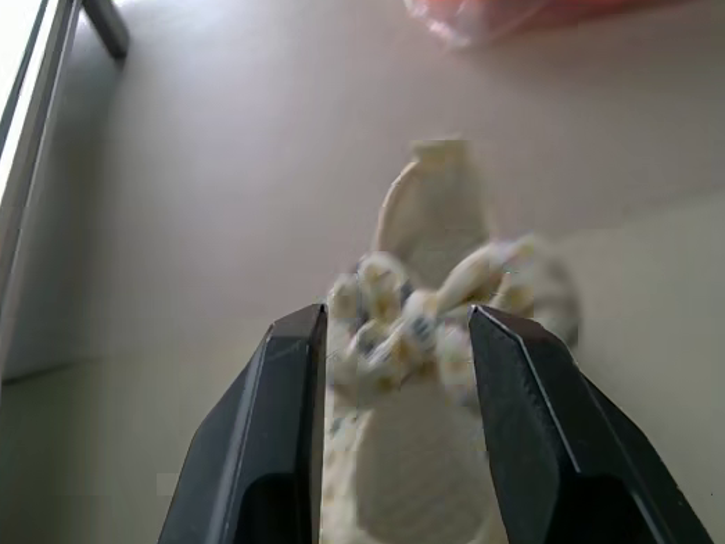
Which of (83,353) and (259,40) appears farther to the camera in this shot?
(259,40)

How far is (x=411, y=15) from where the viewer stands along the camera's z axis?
1.173 feet

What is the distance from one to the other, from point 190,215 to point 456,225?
14.0 centimetres

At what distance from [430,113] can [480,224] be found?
112 mm

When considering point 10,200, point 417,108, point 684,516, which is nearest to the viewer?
point 684,516

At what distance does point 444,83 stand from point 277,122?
95mm

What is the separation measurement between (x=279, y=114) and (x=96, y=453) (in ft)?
0.667

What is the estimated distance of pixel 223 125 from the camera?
31.7 centimetres

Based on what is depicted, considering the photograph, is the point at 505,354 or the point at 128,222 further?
the point at 128,222

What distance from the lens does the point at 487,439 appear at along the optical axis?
0.088m

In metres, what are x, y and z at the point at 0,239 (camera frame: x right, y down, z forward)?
(-0.137, -0.012, 0.203)

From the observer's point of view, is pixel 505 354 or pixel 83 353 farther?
pixel 83 353

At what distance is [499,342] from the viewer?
0.086 metres

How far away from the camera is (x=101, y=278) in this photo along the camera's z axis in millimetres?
253

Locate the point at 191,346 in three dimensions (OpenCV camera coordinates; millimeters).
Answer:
(-70, 30, 221)

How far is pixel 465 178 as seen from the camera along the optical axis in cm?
20.2

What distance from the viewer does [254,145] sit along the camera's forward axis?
30.1cm

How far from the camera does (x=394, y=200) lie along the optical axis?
200 millimetres

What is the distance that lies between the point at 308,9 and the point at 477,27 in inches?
5.14

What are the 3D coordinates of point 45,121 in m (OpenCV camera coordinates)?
(-0.156, -0.074, 0.267)

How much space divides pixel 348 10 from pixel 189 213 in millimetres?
197

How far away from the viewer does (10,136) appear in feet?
0.775

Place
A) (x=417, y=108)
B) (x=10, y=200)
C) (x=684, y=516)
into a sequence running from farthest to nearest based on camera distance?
(x=417, y=108)
(x=10, y=200)
(x=684, y=516)
